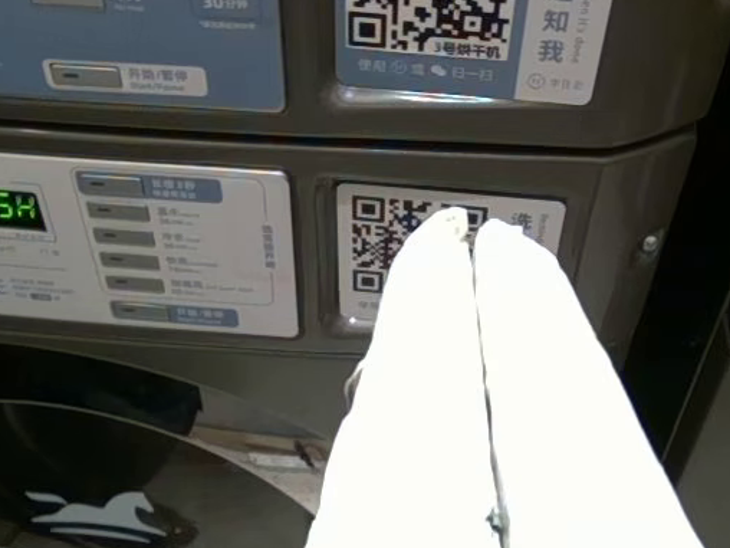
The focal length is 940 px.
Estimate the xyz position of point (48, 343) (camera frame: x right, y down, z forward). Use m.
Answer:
(-0.172, 0.038, 0.514)

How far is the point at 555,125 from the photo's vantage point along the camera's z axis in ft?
1.278

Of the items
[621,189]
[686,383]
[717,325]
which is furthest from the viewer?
[686,383]

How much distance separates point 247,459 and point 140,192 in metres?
0.232

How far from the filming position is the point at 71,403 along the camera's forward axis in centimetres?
58.2

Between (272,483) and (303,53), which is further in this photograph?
(272,483)

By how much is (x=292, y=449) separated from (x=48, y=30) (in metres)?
0.308

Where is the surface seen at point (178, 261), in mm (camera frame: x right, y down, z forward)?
(-89, -6, 455)

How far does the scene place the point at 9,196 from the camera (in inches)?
17.24

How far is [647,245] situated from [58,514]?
470 millimetres

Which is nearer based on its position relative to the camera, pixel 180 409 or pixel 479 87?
pixel 479 87

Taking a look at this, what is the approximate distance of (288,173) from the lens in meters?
0.416

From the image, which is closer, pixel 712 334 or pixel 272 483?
pixel 712 334

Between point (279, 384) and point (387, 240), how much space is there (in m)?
0.123

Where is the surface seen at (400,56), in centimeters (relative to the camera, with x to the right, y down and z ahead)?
(1.4, -8.5, 37.3)

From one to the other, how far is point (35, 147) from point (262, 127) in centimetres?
10.2

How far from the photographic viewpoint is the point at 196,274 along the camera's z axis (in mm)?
460

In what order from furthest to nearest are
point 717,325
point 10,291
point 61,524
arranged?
point 61,524, point 717,325, point 10,291

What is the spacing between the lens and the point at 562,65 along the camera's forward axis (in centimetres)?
37.0

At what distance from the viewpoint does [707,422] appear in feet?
1.780

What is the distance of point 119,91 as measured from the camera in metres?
0.387

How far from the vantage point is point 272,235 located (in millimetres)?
439

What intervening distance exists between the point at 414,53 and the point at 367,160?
5.4cm
